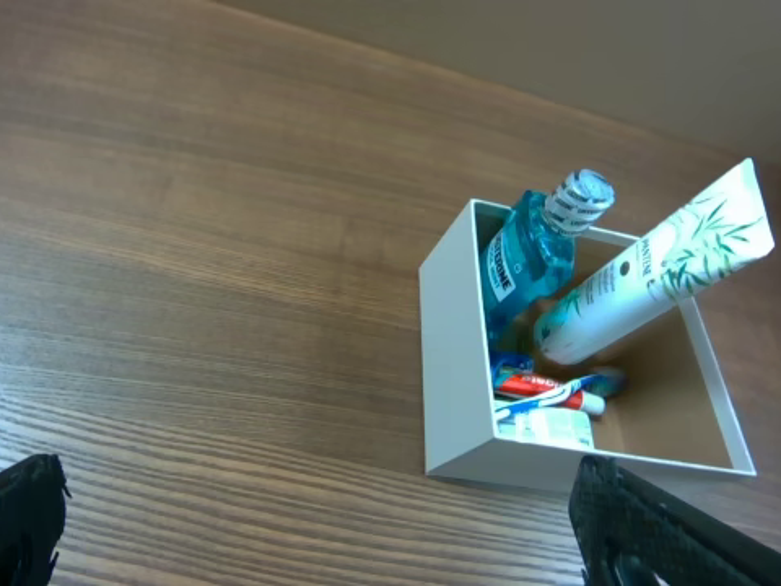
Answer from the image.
Before I go further, how long is the toothpaste at x=713, y=236? Tell me briefly. Answer: Approximately 18.0 cm.
Test: the toothpaste at x=713, y=236 width greater than 2 cm? Answer yes or no. Answer: Yes.
How distant is the mouthwash bottle at x=527, y=253 from the toothpaste at x=713, y=236? Tell me briefly. Answer: Estimated: 10.3 cm.
